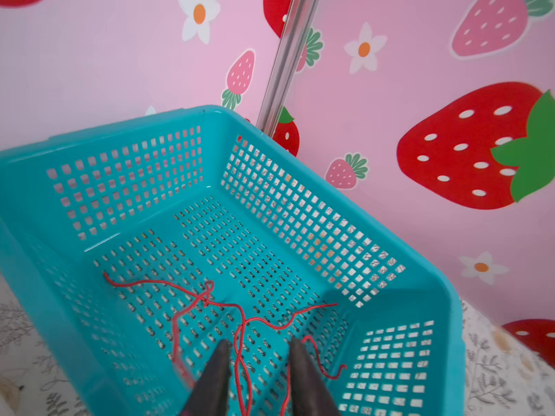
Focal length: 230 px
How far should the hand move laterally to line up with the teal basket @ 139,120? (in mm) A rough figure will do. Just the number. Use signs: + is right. -123
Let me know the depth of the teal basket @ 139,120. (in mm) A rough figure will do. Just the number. 241
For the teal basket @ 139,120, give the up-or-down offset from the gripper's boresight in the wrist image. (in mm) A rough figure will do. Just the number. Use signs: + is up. 64
